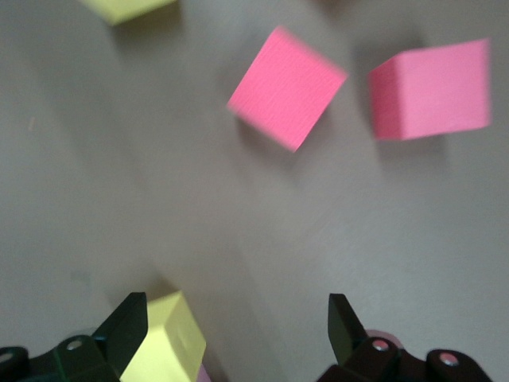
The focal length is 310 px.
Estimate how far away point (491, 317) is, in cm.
30.9
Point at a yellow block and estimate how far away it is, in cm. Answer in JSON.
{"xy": [169, 356], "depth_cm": 25.5}
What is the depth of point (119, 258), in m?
0.30
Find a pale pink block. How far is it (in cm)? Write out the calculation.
Location: (289, 85)
Edges: (250, 65), (321, 112)
Apparent size = √((321 − 250)² + (112 − 65)²) = 85 px
True size ≈ 5.9 cm
Depth = focal length × true size ÷ apparent size = 310 × 5.9 ÷ 85 = 21.5 cm
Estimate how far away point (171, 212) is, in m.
0.29
